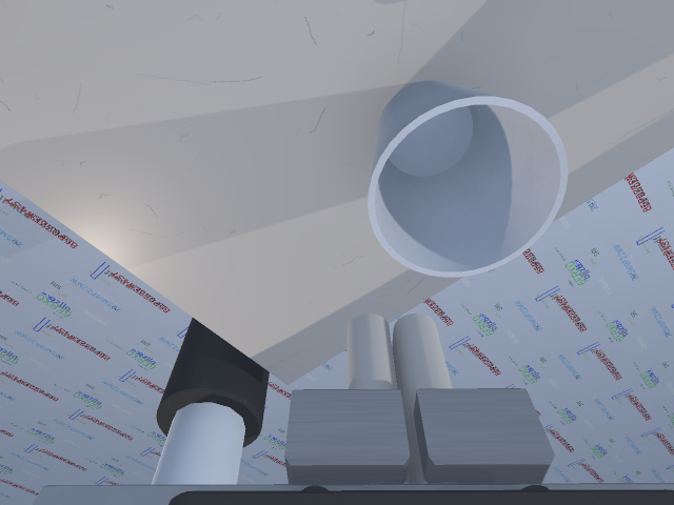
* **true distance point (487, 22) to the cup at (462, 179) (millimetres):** 82
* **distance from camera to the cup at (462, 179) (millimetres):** 254
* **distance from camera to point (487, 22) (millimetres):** 228
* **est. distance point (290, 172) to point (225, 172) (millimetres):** 40
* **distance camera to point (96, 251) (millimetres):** 1324
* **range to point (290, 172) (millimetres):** 271
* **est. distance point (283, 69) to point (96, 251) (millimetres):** 1296
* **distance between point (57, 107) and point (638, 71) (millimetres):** 326
